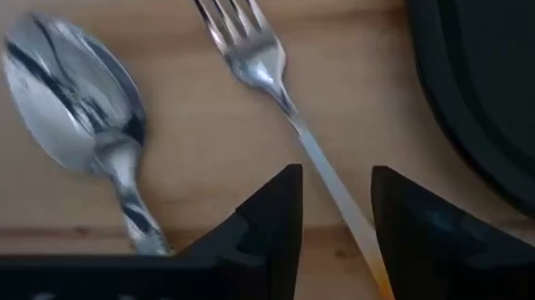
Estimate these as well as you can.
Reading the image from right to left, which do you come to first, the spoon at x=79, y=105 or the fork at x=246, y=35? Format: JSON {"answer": "the fork"}
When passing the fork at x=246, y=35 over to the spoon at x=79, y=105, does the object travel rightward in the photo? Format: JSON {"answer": "no"}
